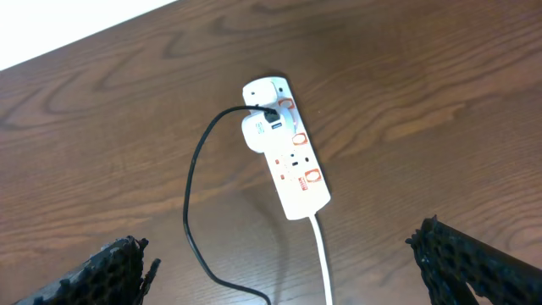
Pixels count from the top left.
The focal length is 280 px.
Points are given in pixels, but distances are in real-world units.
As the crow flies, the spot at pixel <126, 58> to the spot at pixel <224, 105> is 205 millimeters.
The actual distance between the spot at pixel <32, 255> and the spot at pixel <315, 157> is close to 477 millimeters.
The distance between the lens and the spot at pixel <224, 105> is 435 millimeters.
